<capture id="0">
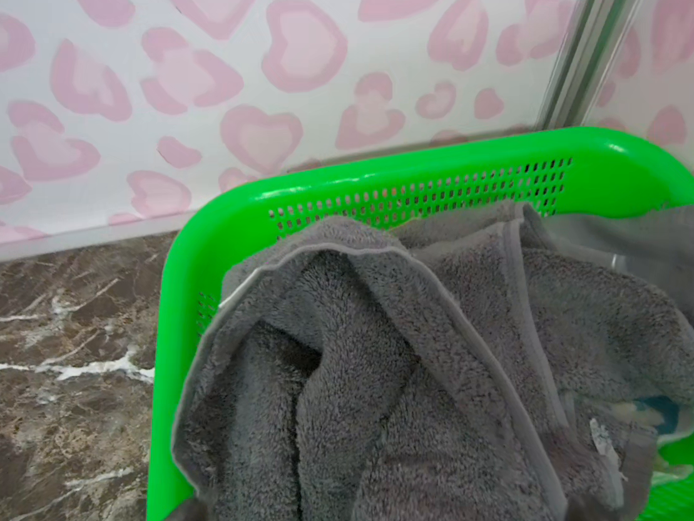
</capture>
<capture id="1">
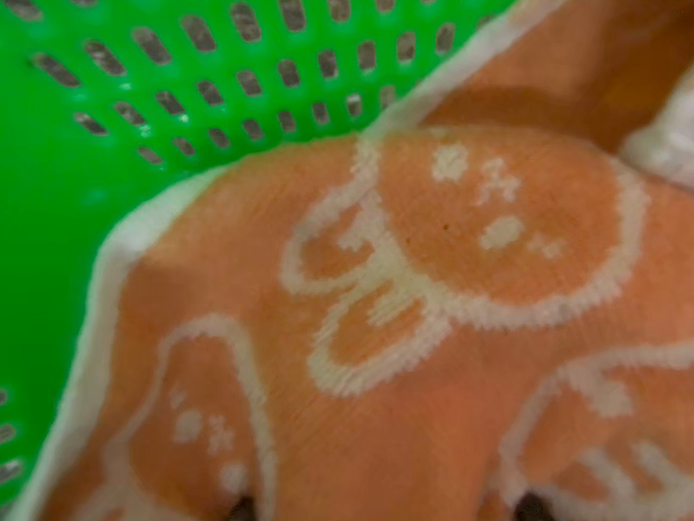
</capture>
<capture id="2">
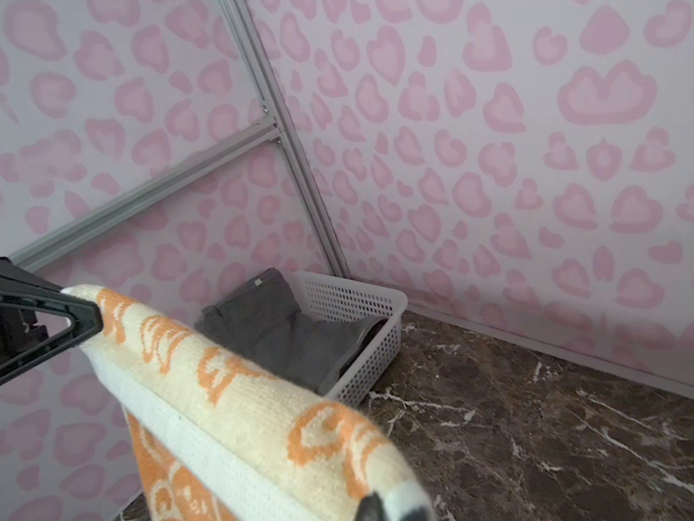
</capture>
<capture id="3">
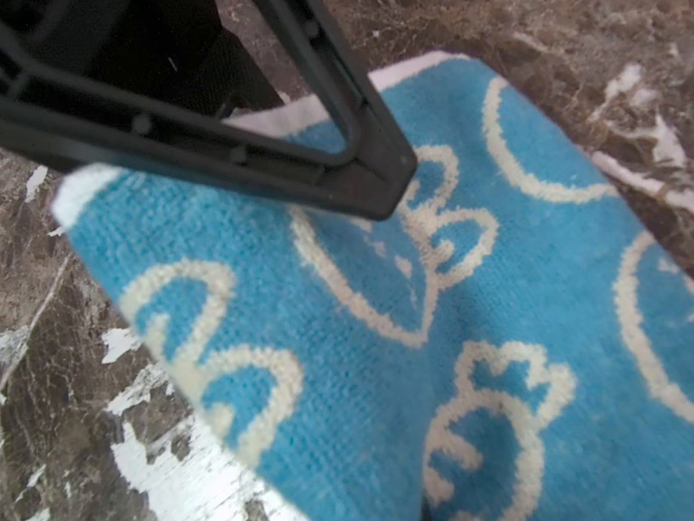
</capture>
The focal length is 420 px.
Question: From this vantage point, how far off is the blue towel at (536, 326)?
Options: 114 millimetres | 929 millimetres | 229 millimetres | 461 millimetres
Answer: 114 millimetres

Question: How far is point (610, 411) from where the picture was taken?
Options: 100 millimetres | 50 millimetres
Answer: 100 millimetres

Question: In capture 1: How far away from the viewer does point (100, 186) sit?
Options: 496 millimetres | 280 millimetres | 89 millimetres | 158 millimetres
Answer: 89 millimetres

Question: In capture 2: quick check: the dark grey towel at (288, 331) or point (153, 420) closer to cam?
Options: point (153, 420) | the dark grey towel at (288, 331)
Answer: point (153, 420)

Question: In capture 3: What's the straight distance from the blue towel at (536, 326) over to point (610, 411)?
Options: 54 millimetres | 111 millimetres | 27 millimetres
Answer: 27 millimetres

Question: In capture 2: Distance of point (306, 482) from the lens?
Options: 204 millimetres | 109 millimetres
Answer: 109 millimetres

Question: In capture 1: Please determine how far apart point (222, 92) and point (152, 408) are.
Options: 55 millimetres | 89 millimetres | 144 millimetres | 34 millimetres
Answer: 55 millimetres

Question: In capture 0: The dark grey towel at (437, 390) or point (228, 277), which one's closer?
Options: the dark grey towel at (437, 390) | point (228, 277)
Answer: the dark grey towel at (437, 390)

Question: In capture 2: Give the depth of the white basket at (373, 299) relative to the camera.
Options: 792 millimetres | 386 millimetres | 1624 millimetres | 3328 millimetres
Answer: 792 millimetres

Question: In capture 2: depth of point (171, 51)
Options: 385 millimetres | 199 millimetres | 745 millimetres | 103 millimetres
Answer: 745 millimetres

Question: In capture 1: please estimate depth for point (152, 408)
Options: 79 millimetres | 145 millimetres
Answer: 79 millimetres

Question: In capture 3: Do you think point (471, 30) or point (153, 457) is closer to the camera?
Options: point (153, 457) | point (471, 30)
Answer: point (153, 457)

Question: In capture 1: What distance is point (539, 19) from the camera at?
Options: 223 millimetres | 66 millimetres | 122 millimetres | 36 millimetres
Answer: 66 millimetres

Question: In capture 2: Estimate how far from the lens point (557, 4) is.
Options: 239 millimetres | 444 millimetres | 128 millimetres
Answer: 444 millimetres

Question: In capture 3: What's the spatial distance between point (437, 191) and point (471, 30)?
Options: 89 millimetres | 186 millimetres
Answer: 89 millimetres

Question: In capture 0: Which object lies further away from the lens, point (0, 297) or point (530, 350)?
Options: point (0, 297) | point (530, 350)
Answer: point (0, 297)

